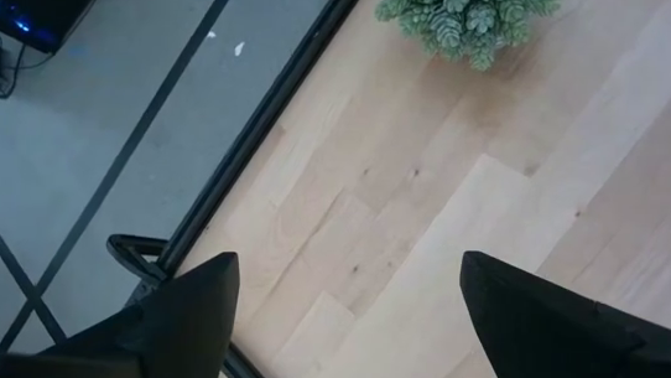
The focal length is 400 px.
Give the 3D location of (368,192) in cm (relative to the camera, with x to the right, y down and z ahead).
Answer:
(3.3, 0.4, 40.6)

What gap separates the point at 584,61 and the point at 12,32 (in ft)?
8.213

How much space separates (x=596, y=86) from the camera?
13.98 inches

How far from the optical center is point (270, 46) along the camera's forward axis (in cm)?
156.6

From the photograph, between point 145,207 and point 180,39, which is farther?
point 180,39

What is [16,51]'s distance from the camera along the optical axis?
2195 millimetres

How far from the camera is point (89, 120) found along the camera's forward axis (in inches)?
73.59

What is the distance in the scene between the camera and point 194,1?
1.762m

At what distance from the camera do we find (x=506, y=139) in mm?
371

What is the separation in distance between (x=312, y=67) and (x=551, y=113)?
24.5cm

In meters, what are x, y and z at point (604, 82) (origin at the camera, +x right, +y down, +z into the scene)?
(0.229, -0.091, 0.353)

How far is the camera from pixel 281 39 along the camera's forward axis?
1.552m

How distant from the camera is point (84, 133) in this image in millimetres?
1867

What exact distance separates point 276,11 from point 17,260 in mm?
1708

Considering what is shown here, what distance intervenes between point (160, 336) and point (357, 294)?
34.0 centimetres

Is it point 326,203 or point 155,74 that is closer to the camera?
point 326,203

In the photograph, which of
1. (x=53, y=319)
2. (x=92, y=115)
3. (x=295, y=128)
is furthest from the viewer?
(x=92, y=115)

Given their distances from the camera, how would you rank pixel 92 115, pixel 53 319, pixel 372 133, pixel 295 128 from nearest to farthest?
1. pixel 372 133
2. pixel 295 128
3. pixel 53 319
4. pixel 92 115

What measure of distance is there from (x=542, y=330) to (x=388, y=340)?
318 mm

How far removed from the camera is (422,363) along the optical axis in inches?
14.02

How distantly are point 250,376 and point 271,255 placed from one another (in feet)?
0.404

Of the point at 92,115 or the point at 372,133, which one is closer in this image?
the point at 372,133

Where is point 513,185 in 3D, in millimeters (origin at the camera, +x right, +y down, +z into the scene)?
(157, -3, 361)
